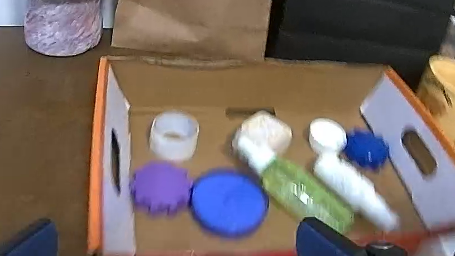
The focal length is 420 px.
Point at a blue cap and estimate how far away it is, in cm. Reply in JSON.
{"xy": [229, 203], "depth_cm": 34.4}
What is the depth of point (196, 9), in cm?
52.4
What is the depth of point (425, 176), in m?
0.367
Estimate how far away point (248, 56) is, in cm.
54.7
